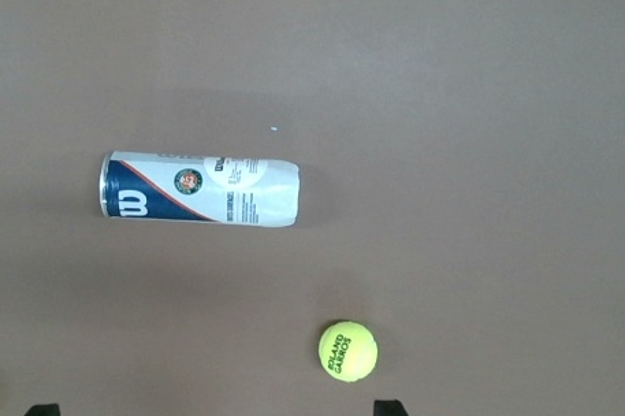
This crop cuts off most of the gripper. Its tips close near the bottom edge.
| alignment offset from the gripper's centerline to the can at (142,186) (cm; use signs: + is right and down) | (-10.3, -4.5) |
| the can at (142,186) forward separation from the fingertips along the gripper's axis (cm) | 40.8 |
